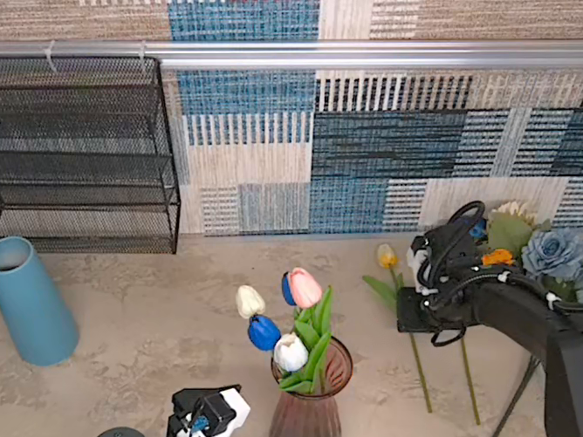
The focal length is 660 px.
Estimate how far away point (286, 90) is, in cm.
105.2
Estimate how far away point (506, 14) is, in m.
0.959
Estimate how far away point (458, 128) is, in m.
1.123
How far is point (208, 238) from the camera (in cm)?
127.7
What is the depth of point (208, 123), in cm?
109.8
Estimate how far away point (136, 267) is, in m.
1.205
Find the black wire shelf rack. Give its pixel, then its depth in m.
(77, 153), 1.132 m
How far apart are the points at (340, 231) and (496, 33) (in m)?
0.444
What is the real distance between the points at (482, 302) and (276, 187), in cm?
52.2
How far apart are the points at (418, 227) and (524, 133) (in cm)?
25.5
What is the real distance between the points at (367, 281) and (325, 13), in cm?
44.4
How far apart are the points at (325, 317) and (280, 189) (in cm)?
46.2
